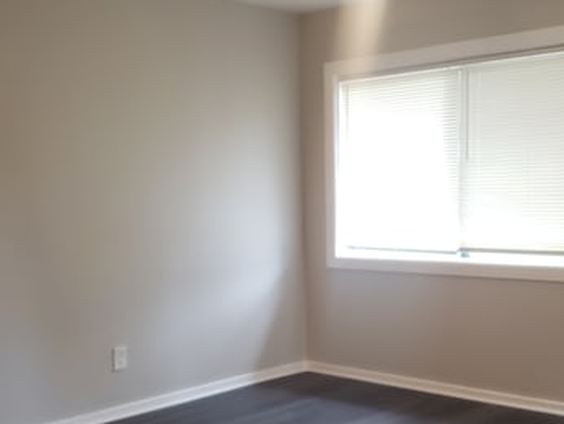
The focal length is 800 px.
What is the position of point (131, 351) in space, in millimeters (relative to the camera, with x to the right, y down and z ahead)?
(-860, 797, 4570)

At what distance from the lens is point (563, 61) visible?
14.3 ft

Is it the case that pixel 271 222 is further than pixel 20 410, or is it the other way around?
pixel 271 222

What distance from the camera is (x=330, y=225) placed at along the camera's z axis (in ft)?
17.9

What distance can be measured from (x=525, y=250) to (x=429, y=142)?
0.93 m

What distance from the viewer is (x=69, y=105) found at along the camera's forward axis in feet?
14.1

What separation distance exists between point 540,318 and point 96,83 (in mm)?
2747

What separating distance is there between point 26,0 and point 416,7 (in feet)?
7.35

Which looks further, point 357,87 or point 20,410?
point 357,87

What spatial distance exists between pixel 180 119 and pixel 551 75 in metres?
2.13

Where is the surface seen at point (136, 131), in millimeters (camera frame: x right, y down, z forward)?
(-818, -448, 4611)

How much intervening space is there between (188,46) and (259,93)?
25.0 inches

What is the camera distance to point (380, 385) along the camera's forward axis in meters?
5.10

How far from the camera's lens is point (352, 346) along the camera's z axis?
5360mm

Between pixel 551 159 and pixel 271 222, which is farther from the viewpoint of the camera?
pixel 271 222

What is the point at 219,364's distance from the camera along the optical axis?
5.06 m

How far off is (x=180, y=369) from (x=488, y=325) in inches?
73.2

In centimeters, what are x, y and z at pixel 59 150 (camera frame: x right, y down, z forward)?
(-115, -31, 425)

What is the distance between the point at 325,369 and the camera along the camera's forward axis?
5516 millimetres

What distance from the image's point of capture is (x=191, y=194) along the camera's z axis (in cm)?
490

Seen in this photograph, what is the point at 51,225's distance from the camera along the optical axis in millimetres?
4211
